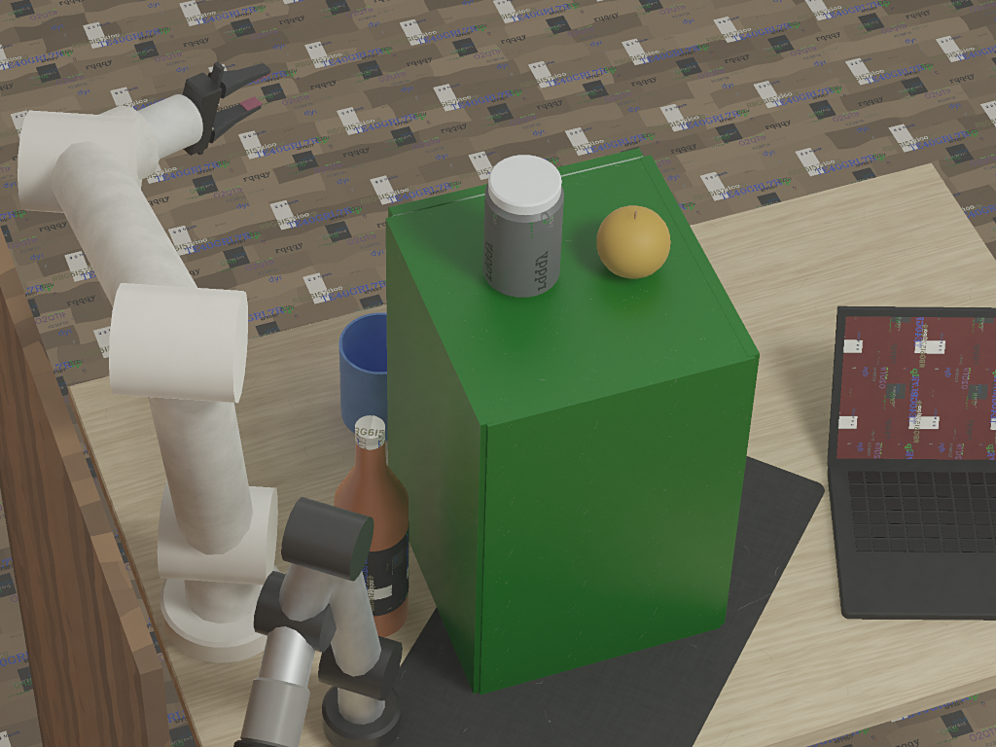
**From this vantage point, how far off is the jar seen at (522, 226)? Round it.**
I'd say 281 cm.

**What's the depth to the bottle seen at (390, 527)? Round it.**
Its depth is about 302 cm.

**Does pixel (887, 730) lie beyond 780 cm of the camera?**
No

**Please tell me the depth of pixel (704, 605) as seen from the camera. Round it.**
Depth: 313 cm.

**In three-dimensional space, how far apart are the jar seen at (522, 226) and pixel (985, 391)? Round it.**
Close to 71 cm.

**How far away from the viewer does pixel (377, 426) sit? Round it.**
Its depth is about 295 cm.

